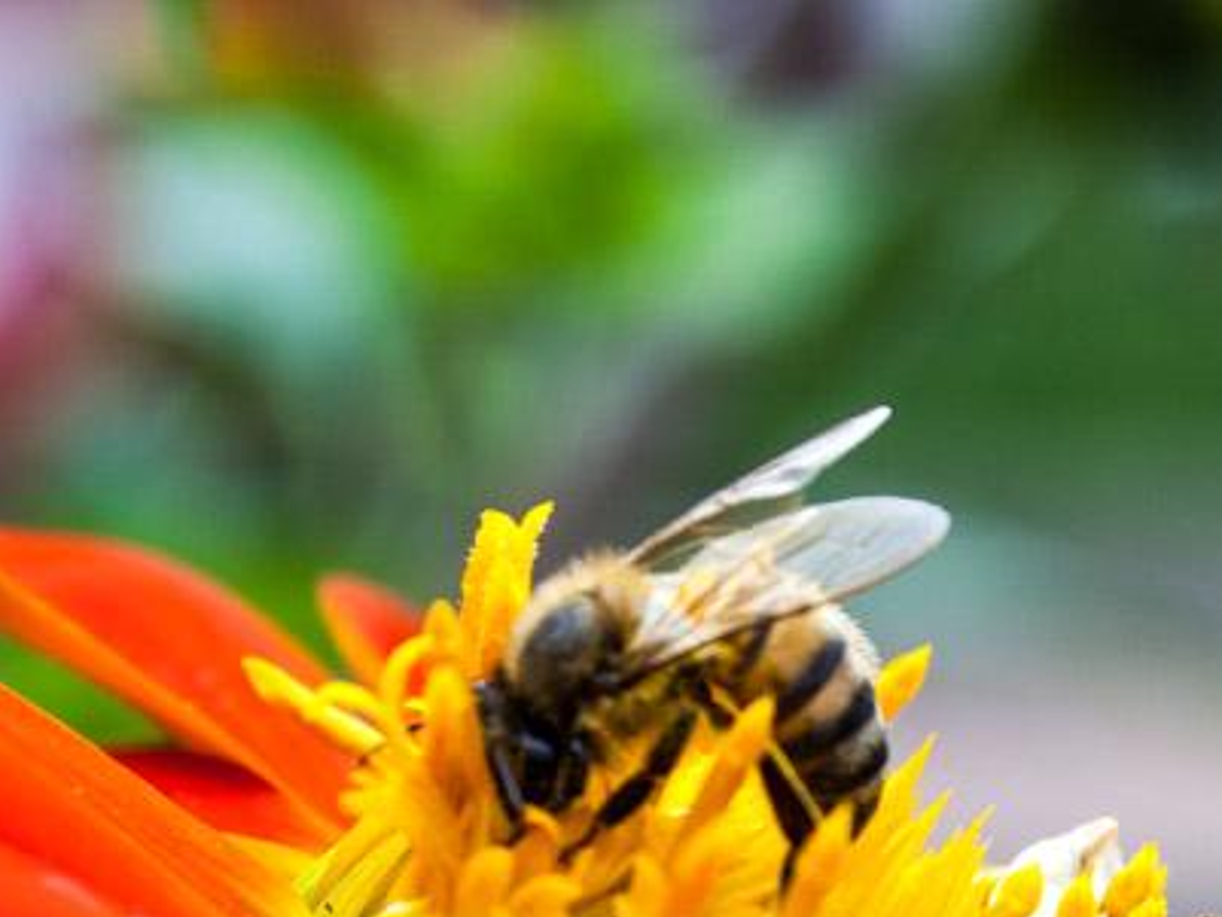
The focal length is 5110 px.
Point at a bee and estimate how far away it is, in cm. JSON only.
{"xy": [711, 644], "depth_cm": 12.4}
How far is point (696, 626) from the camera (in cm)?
12.4
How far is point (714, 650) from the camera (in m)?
0.124
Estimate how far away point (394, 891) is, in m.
0.121
